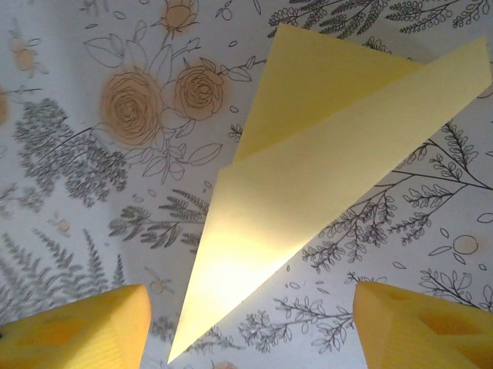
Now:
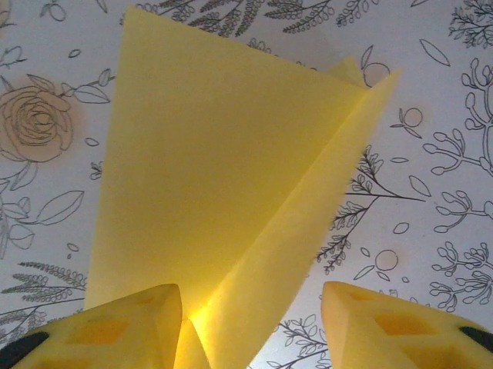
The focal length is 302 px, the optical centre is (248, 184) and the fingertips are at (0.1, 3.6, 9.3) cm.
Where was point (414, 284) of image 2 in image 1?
[490, 273]
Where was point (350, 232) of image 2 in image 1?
[432, 212]
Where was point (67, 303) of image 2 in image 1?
[196, 224]
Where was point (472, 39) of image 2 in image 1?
out of view
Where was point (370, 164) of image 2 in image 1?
[464, 154]
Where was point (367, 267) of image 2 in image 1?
[444, 247]
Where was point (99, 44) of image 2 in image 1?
[251, 37]
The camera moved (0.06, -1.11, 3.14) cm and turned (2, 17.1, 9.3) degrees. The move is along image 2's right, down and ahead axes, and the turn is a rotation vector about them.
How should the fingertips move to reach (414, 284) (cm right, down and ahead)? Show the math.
In image 1: (490, 273)
Lens distortion: small
Corrected for the turn = (490, 273) rotated by (-2, -17.1, -9.3) degrees = (379, 241)
Parallax in y = 241 - 284 = -43 px
Pixels from centre = 241 - 184 = 57 px
Depth = (focal length × move down - pixels from centre × move ahead) / parallax = (302 × (-1.11) - 57 × 3.14) / (-43) = (-335.22 - 178.98) / (-43) = -514.2 / (-43) = 12.0 cm
Right of the camera = (x - centre x) × depth / focal length = (414 - 248) × 12.0 / 302 = 6.6 cm
Down from the camera = (y - centre y) × depth / focal length = (284 - 184) × 12.0 / 302 = 4.0 cm
From the fingertips = (right, down, depth) - fingertips = (6.6, 4.0, 12.0) - (0.1, 3.6, 9.3) = (6.5, 0.4, 2.7) cm
Would the fingertips close on that exact spot? no
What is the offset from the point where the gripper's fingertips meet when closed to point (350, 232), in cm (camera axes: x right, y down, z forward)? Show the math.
In image 1: (432, 212)
Lens distortion: small
Corrected for the turn = (432, 212) rotated by (-2, -17.1, -9.3) degrees = (328, 199)
Parallax in y = 199 - 232 = -33 px
Pixels from centre = 199 - 184 = 15 px
Depth = (focal length × move down - pixels from centre × move ahead) / parallax = (302 × (-1.11) - 15 × 3.14) / (-33) = (-335.22 - 47.1) / (-33) = -382.32 / (-33) = 11.6 cm
Right of the camera = (x - centre x) × depth / focal length = (350 - 248) × 11.6 / 302 = 3.9 cm
Down from the camera = (y - centre y) × depth / focal length = (232 - 184) × 11.6 / 302 = 1.8 cm
From the fingertips = (right, down, depth) - fingertips = (3.9, 1.8, 11.6) - (0.1, 3.6, 9.3) = (3.8, -1.8, 2.3) cm
Would the fingertips close on that exact spot? no
